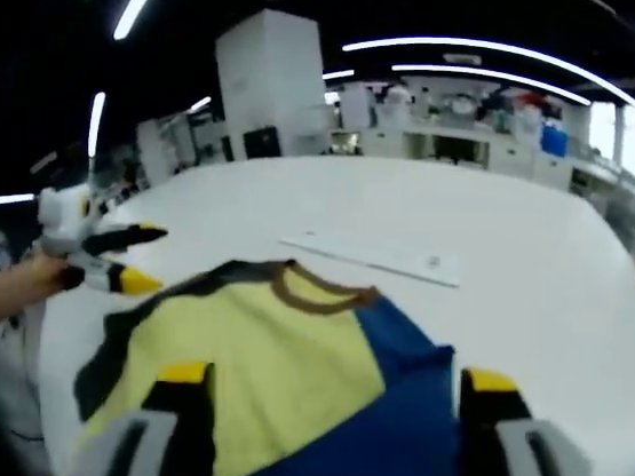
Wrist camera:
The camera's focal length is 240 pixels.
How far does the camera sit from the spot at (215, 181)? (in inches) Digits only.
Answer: 37.3
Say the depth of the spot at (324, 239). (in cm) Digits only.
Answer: 38.0
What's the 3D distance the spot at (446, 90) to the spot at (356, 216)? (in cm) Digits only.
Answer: 686.0
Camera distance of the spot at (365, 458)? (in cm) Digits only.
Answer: 10.3
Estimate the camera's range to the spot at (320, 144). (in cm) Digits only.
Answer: 287.3
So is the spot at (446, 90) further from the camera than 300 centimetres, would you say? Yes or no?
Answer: yes
